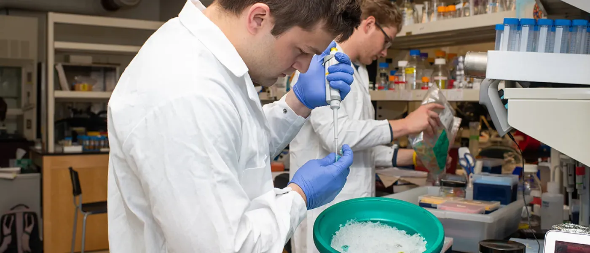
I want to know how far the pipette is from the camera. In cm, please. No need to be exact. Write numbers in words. One hundred ninety-two centimetres
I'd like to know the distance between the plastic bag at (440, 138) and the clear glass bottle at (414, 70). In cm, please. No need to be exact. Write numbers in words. Forty-four centimetres
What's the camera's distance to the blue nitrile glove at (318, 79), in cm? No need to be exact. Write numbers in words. One hundred ninety-three centimetres
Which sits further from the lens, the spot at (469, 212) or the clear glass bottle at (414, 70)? The clear glass bottle at (414, 70)
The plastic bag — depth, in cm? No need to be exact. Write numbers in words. Two hundred fifty-two centimetres
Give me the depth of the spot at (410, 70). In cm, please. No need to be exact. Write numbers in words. Two hundred eighty-eight centimetres
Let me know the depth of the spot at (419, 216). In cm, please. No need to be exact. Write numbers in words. One hundred seventy-nine centimetres
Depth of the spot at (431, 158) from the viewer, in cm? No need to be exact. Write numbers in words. Two hundred fifty-seven centimetres
